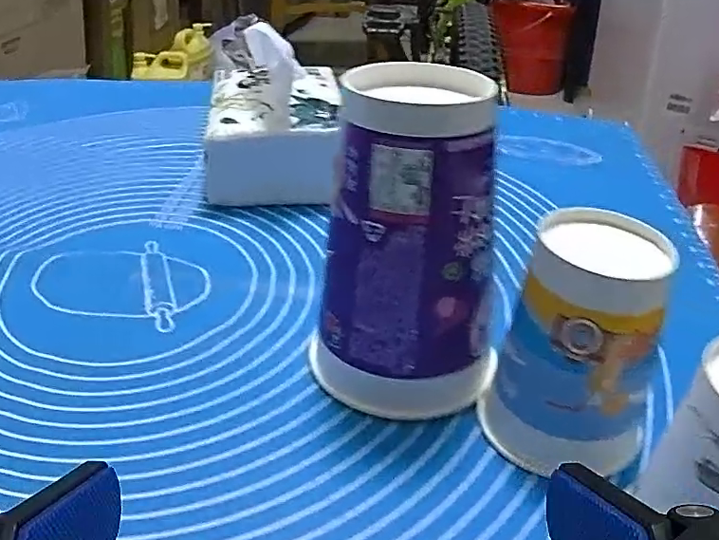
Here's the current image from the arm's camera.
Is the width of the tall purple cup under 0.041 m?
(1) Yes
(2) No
(2)

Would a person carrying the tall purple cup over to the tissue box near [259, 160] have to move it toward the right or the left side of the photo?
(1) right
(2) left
(2)

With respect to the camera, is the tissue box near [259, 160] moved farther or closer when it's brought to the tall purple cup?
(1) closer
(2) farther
(1)

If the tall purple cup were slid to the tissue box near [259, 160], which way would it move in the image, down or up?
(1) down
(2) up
(2)

